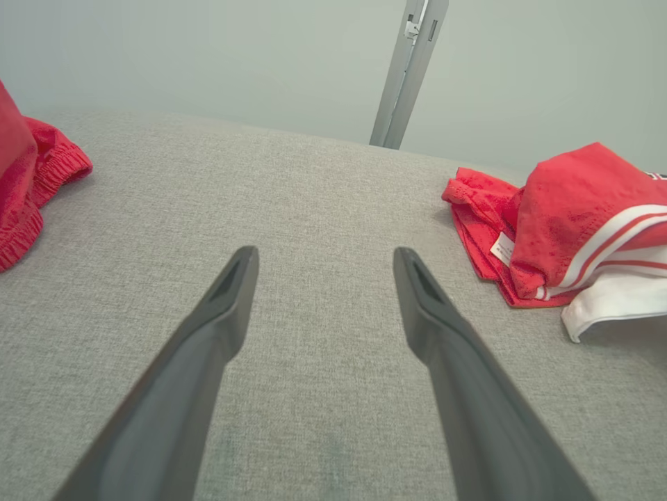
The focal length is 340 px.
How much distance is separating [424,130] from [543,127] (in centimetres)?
26.4

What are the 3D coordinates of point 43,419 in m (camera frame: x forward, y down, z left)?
(0.140, 0.075, 0.128)

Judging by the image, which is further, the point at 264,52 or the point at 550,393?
the point at 264,52

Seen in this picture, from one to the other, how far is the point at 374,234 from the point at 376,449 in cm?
15.6

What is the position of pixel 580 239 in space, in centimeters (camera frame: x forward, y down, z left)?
(22.8, -0.8, -16.2)

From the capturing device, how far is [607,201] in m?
0.221

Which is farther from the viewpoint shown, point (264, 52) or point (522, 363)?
point (264, 52)

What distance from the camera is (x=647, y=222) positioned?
207 mm

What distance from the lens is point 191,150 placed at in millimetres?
327

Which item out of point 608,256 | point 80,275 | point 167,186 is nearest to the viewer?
point 80,275

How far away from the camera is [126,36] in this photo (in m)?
0.588

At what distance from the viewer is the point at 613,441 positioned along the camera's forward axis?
189mm

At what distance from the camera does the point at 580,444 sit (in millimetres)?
185

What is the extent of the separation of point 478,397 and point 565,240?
0.215 meters

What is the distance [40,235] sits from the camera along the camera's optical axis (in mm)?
208

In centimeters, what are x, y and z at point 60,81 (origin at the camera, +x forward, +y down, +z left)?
(62.6, -34.0, 54.9)

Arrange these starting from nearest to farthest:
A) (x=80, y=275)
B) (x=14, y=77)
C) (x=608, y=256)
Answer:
(x=80, y=275) < (x=608, y=256) < (x=14, y=77)

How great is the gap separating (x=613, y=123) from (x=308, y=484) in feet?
3.141

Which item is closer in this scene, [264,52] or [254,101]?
[264,52]

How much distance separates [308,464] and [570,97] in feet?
2.849

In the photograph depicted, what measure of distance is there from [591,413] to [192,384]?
230mm

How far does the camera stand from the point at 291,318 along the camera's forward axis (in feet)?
0.663

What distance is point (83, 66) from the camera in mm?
613
